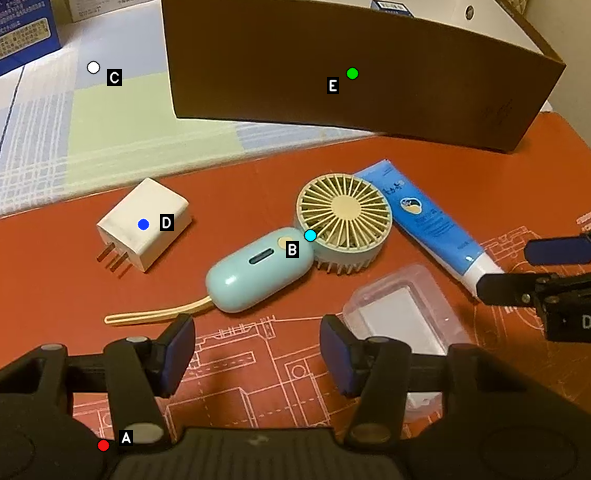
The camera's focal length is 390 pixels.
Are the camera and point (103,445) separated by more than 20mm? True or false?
true
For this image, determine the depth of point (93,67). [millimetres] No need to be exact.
345mm
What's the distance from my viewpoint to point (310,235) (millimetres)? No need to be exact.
236mm
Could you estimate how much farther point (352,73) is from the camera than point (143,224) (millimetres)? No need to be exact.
50mm
